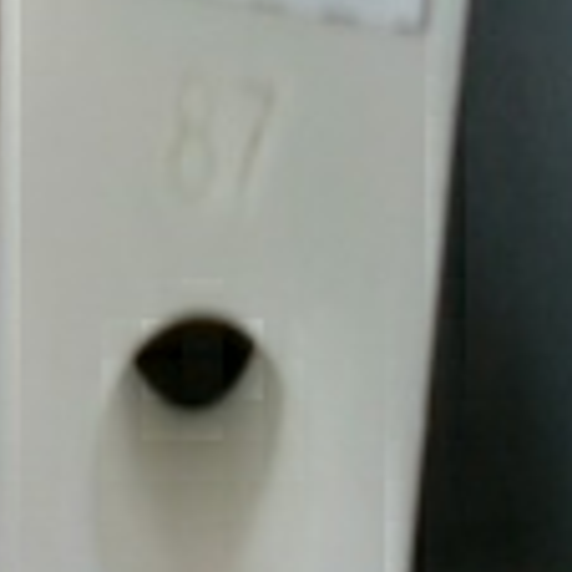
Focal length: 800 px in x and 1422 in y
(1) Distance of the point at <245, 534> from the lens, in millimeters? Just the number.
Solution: 69
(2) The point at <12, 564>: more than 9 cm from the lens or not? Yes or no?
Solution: no
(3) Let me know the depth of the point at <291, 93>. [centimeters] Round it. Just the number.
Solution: 5
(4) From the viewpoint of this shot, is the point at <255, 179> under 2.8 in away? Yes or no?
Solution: yes
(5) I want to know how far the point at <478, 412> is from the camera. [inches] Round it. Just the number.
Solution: 4
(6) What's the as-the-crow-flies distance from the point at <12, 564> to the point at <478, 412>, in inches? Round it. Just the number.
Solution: 2
